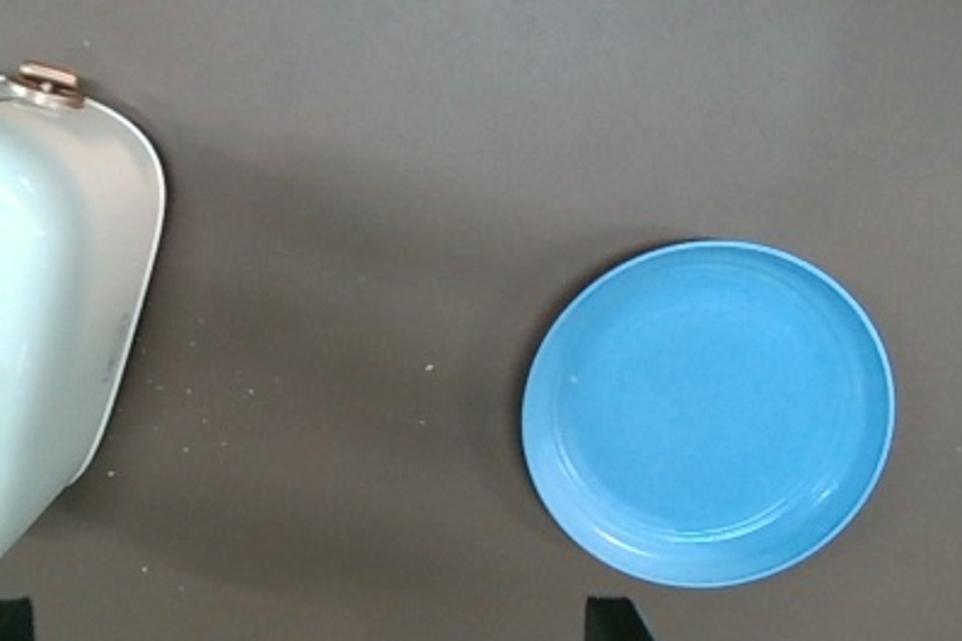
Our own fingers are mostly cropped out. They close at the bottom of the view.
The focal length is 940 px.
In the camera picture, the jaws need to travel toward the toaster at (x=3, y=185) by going up.
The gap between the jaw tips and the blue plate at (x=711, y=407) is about 42 cm.
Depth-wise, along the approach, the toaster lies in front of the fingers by 20 cm.
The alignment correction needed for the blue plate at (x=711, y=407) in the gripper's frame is 20 cm right and 5 cm down.
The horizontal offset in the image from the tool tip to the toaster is 13 cm left.
